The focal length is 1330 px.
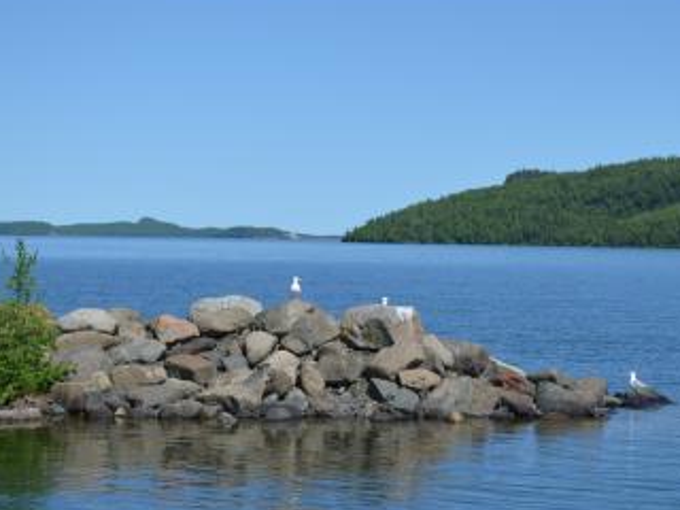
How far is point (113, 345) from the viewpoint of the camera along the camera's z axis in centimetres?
4298

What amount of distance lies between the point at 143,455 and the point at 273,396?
328 inches

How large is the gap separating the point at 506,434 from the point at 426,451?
432 cm

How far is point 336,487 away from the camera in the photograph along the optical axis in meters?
28.1

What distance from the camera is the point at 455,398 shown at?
40.0m

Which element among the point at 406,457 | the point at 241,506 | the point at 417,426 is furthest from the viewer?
the point at 417,426

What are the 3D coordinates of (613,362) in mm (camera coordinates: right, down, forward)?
(12170, 4794, 58781)

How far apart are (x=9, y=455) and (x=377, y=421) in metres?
11.3

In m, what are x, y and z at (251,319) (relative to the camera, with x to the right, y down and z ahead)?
(-2.83, 2.10, 43.29)

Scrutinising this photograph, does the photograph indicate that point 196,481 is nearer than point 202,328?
Yes

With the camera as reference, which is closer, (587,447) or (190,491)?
(190,491)

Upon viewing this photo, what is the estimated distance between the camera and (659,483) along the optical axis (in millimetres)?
28979

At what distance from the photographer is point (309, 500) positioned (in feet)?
87.1

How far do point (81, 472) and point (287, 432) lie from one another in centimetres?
821

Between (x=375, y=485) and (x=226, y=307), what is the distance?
16.2 m

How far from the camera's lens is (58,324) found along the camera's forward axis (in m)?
43.7

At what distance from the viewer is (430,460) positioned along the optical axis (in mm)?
32047

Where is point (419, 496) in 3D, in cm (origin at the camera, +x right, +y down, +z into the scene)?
(163, 493, 2715)

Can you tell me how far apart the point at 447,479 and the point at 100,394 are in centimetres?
1377

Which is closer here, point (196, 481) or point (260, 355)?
point (196, 481)

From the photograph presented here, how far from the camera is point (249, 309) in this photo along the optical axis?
143ft

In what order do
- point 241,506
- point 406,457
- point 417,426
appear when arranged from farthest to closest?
point 417,426, point 406,457, point 241,506

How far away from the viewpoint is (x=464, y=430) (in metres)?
37.7
